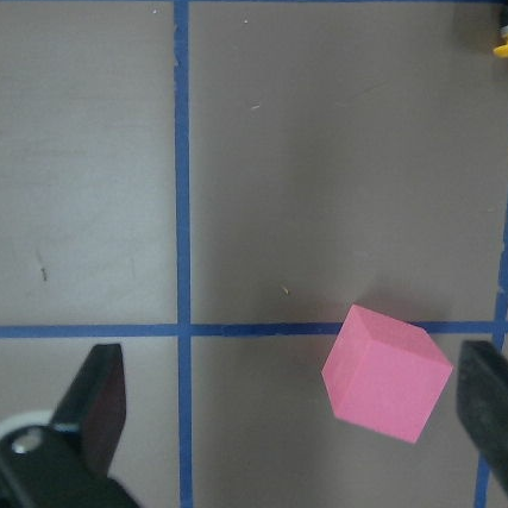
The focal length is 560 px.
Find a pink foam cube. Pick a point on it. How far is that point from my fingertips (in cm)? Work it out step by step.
Where the fingertips would meet: at (289, 356), depth ≈ 15.9 cm
Pink foam cube: at (387, 371), depth ≈ 36.1 cm
Forward = object depth - fingertip depth = 36.1 - 15.9 = 20.2 cm
Right of the fingertips ≈ 7.8 cm
Down from the fingertips ≈ 5.9 cm
Straight-line distance = √(forward² + right² + down²) = √(20.2² + 7.8² + 5.9²) = 22.4 cm
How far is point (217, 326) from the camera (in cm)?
42.0
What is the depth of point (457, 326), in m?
0.423
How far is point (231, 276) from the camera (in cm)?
41.1
